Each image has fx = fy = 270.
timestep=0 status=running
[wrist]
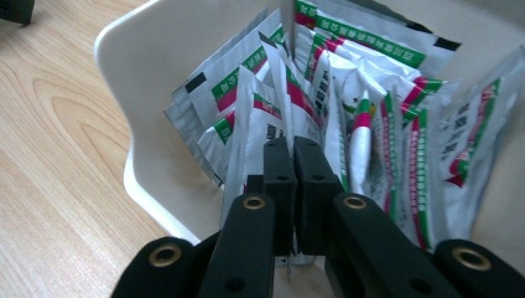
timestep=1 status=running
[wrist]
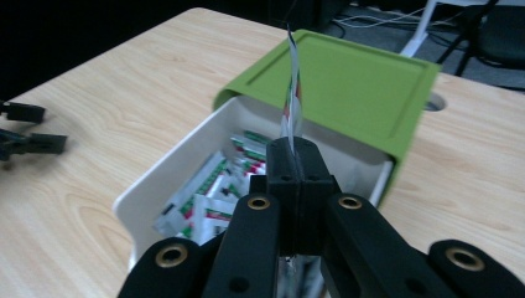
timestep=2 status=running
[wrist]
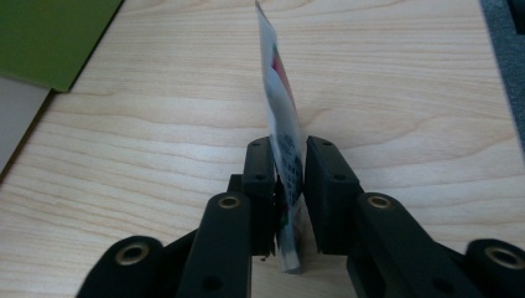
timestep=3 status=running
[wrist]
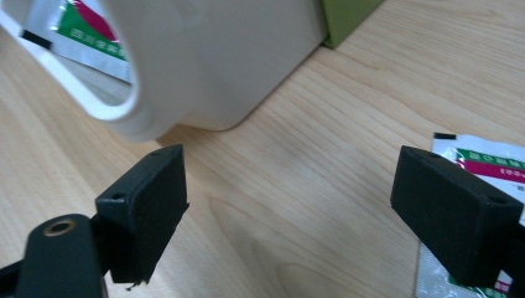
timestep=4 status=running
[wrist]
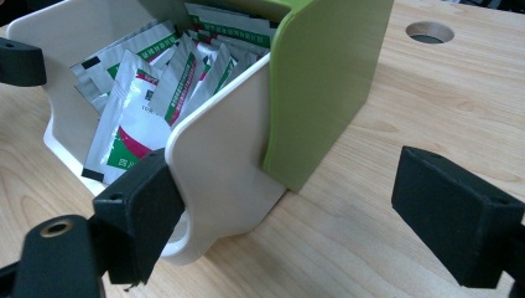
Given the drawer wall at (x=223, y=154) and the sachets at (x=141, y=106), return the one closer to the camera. That's the drawer wall.
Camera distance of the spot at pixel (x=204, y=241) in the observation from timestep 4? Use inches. Close to 4.4 inches.
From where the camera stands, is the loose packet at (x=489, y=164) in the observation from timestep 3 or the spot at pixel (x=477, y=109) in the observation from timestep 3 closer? Should be the loose packet at (x=489, y=164) in the observation from timestep 3.
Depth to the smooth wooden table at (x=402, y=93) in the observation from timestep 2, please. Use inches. It's roughly 5.8 inches from the lens.
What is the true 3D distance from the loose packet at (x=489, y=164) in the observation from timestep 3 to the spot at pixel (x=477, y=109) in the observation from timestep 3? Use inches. About 1.6 inches, straight-line.
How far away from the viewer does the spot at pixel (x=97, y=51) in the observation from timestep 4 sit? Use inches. Estimated at 6.7 inches.
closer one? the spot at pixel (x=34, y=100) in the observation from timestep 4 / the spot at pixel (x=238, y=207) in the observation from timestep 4 Going with the spot at pixel (x=238, y=207) in the observation from timestep 4.
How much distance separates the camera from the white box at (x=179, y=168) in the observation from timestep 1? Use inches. I'd say 7.9 inches.
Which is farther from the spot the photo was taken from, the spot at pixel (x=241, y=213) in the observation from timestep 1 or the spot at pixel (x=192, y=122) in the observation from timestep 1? It's the spot at pixel (x=192, y=122) in the observation from timestep 1.
